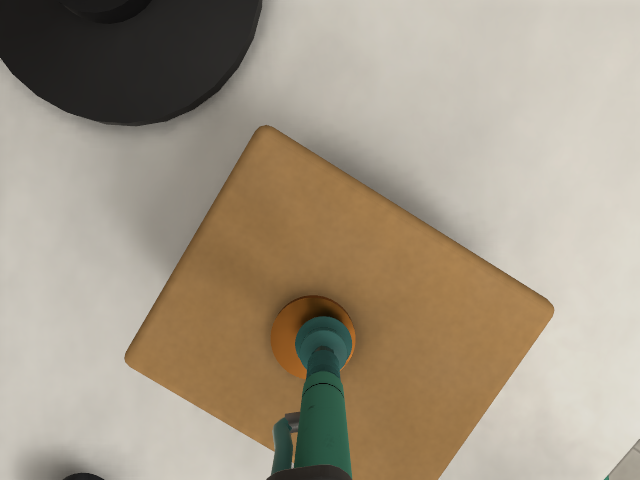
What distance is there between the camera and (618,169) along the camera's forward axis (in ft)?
1.202

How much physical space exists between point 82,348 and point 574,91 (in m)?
0.538

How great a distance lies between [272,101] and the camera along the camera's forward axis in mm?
365

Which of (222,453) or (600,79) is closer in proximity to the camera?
(600,79)

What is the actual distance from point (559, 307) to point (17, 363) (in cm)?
54.7

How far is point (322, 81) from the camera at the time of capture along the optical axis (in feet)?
1.189

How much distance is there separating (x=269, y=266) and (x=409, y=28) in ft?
0.876

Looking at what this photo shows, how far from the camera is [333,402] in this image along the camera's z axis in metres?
0.144

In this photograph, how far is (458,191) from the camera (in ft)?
1.216

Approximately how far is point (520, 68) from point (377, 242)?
0.252 meters

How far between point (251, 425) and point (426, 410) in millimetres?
112

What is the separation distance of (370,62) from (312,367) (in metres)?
0.291

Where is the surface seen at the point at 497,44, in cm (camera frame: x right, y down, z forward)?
(16.3, -18.0, 35.7)

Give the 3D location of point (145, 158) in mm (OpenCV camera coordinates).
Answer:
(-168, -78, 372)

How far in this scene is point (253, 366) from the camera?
9.65 inches

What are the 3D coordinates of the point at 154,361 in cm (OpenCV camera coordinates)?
(-10.5, 7.7, 24.6)

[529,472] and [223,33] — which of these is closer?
[223,33]

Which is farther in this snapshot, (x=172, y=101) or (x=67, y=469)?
(x=67, y=469)

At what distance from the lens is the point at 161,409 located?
39.7 centimetres

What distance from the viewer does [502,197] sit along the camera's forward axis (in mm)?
371

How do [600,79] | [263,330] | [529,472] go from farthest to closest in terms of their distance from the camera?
[529,472], [600,79], [263,330]

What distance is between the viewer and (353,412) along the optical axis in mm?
247

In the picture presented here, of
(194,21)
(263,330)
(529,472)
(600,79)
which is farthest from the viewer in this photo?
(529,472)
